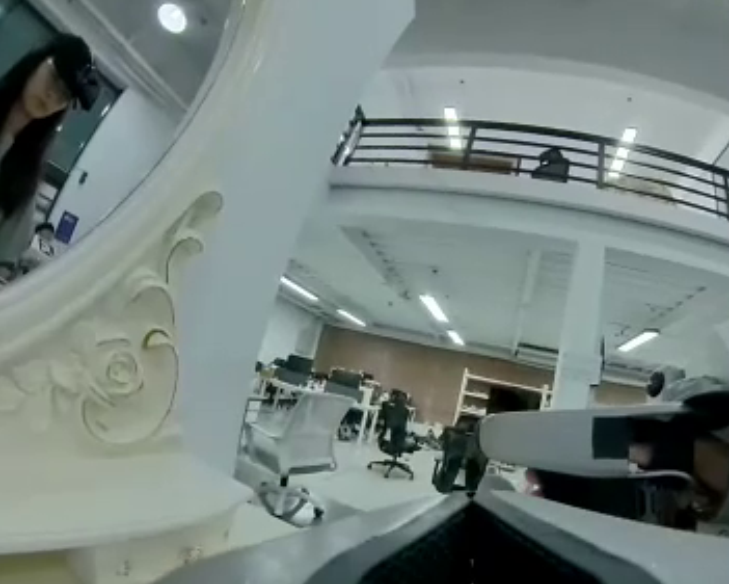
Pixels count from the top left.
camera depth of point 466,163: 282.2 cm
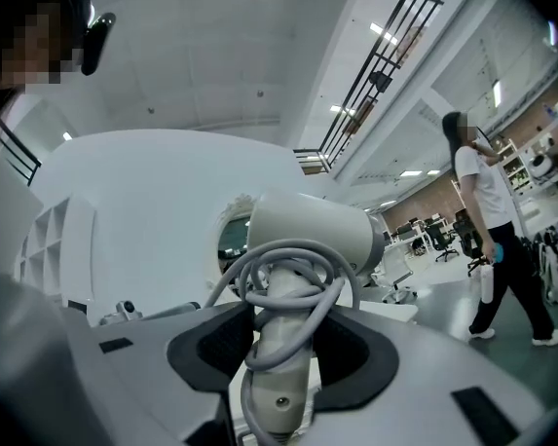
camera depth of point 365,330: 5.8 cm
